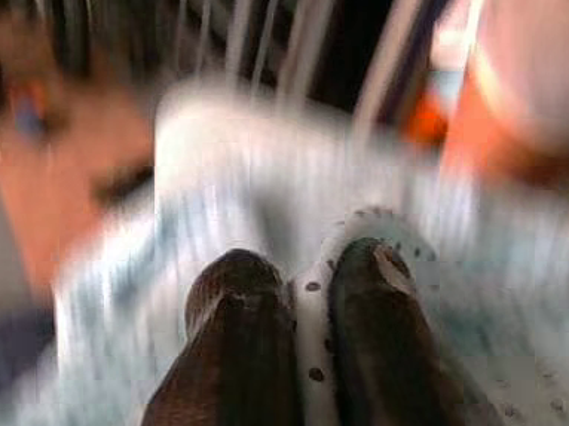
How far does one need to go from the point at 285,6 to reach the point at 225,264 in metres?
1.04

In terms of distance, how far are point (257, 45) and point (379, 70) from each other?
9.31 inches

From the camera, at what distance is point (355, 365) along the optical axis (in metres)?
0.07

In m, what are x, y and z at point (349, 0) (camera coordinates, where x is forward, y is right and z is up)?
(0.976, 0.103, 0.339)

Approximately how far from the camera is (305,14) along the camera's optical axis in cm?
104.5

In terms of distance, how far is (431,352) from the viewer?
0.07m

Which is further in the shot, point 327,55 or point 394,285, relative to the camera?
point 327,55

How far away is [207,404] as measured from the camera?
60 mm

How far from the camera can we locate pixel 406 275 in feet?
0.28

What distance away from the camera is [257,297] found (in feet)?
0.25

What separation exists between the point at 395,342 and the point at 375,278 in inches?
0.57

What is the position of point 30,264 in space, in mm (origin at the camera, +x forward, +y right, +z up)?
(1008, -438, -89)

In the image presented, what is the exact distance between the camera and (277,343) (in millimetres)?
69

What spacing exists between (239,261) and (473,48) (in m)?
0.56

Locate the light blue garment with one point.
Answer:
(547, 385)

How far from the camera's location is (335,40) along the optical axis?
3.291 feet

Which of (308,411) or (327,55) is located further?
(327,55)
